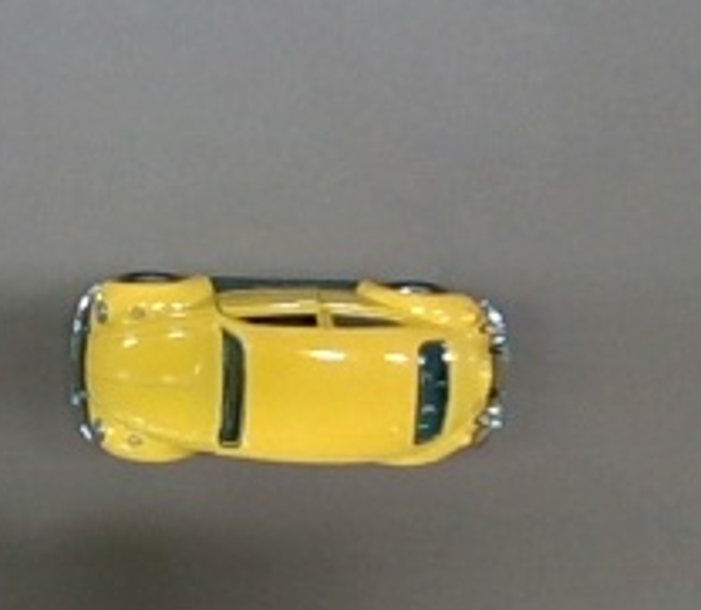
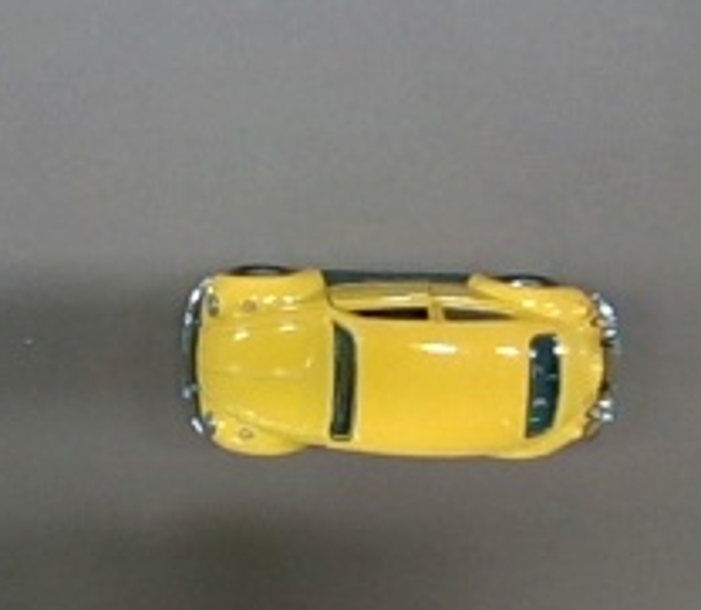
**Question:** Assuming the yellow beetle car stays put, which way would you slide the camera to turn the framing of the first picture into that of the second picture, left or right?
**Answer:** left

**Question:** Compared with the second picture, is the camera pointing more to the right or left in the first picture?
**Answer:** right

